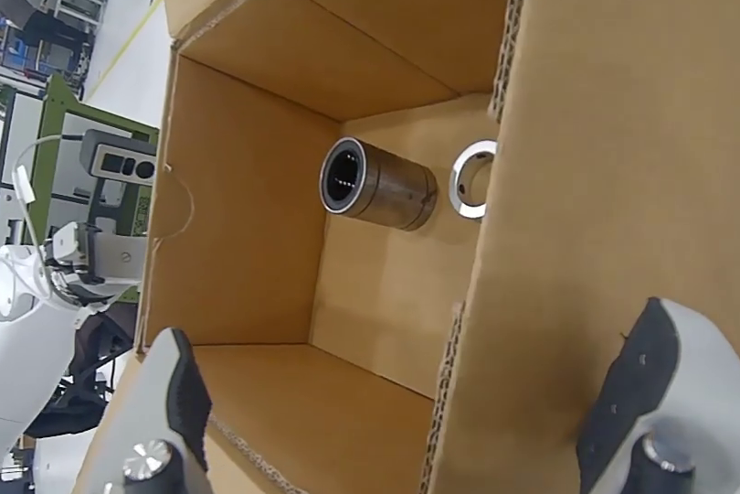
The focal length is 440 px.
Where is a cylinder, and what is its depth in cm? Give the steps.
Position in the image: (375, 184)
Edges: (321, 168), (435, 206)
Apparent size = sqrt((435 - 321)^2 + (206 - 168)^2) = 120 px
Real size: about 8.4 cm
Distance = focal length * real size / apparent size = 440 * 8.4 / 120 = 30.8 cm
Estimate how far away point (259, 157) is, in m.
0.370
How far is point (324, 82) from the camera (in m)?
0.325
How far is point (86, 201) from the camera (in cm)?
158.3
